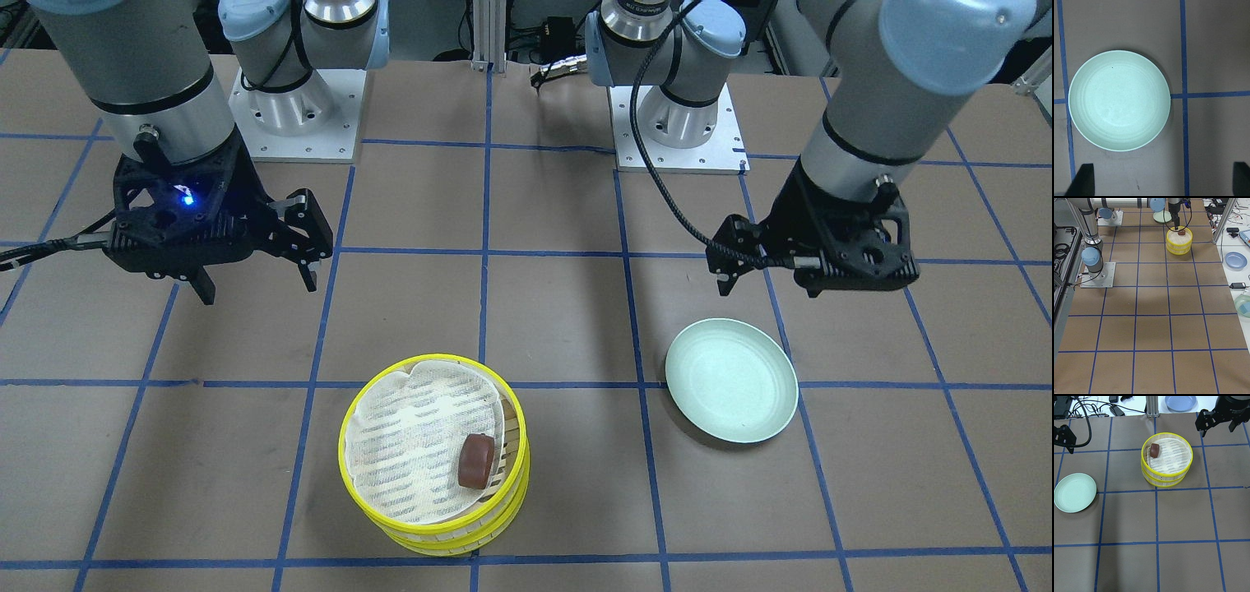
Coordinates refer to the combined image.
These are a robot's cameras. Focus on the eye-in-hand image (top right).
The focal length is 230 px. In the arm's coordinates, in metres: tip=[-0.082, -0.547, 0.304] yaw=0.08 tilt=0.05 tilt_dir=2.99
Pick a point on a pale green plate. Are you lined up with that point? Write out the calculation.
Pale green plate: at (1120, 108)
Going straight down, the gripper lands at: (1158, 100)
Error right in the picture ≈ -0.079 m
Error up in the picture ≈ -0.017 m
Picture right, in the arm's axes = (cos(yaw), sin(yaw)) = (cos(0.08), sin(0.08)) = (0.997, 0.080)
Picture up, in the arm's axes = (-sin(yaw), cos(yaw)) = (-0.080, 0.997)
Move = error right × picture right + error up × picture up = -0.079 × (0.997, 0.080) + (-0.017) × (-0.080, 0.997) = (-0.077, -0.023) m
Target = tip + move = (-0.082, -0.547) + (-0.077, -0.023) = (-0.159, -0.570) m
Length of the move = √((-0.077)² + (-0.023)²) = 0.080 m
Lined up (within 0.02 m)? 0.080 ≥ 0.02, so no
